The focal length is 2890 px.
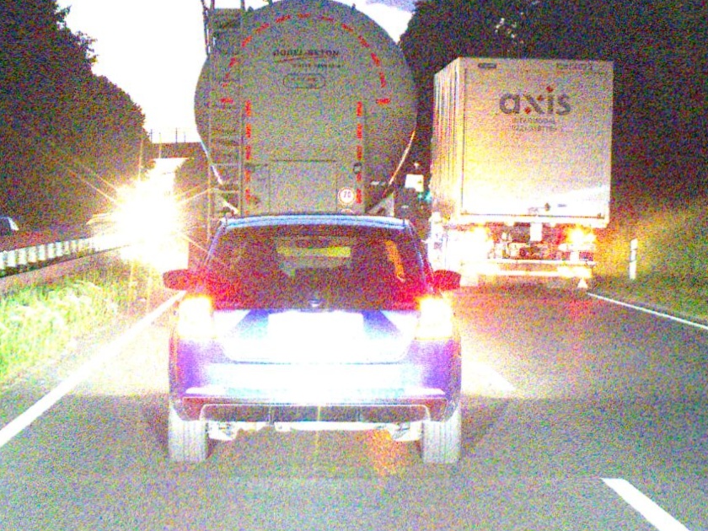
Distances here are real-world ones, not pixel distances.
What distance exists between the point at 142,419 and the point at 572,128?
90.9 ft

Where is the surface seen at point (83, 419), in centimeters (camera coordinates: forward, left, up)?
(1979, 185, -105)

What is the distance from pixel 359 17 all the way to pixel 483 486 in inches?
634

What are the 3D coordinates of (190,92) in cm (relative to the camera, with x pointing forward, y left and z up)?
(3096, 175, 184)

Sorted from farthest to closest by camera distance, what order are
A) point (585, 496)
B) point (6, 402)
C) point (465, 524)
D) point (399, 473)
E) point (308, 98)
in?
1. point (308, 98)
2. point (6, 402)
3. point (399, 473)
4. point (585, 496)
5. point (465, 524)

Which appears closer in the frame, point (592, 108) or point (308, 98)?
point (308, 98)

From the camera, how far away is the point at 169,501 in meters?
14.7

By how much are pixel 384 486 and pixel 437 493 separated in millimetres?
345

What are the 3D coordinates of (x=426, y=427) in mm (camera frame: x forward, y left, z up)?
(15368, -386, -859)

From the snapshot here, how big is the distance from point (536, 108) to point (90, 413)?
27.1 m

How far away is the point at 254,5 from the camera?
31.5m

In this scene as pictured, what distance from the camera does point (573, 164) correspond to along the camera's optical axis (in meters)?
47.0

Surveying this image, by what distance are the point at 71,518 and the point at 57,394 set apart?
886cm

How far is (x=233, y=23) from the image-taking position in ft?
103

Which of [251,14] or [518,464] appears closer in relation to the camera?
[518,464]

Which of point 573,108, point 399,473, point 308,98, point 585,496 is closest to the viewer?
point 585,496

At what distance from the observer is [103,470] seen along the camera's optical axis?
16190mm

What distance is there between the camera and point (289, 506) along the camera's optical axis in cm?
1434

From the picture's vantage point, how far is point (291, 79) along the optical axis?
31.1 metres

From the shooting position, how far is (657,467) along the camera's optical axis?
659 inches

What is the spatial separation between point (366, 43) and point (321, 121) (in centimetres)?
100

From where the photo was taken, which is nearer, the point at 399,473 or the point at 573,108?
the point at 399,473

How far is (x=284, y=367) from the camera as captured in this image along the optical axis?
1536cm
